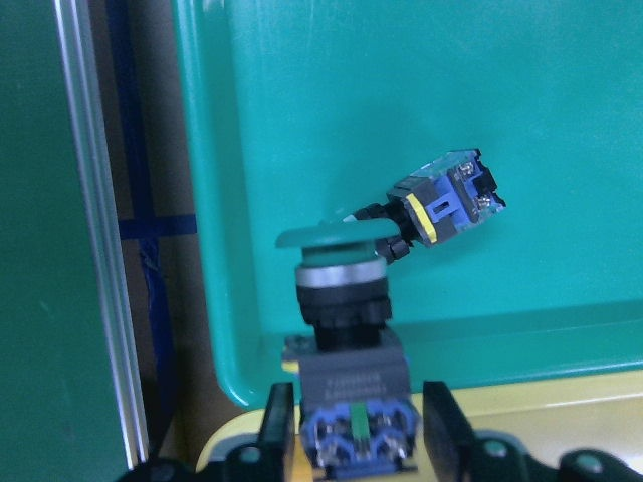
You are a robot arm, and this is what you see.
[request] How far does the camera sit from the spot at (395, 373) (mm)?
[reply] 147 millimeters.
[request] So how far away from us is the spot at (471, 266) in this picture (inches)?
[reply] 9.6 inches.
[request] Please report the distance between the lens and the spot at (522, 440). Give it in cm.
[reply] 12.8 centimeters.
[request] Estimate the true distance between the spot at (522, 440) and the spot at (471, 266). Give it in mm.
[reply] 126 millimeters.
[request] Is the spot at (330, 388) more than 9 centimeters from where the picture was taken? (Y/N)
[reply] Y.
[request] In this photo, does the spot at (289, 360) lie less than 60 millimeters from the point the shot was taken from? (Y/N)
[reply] N.
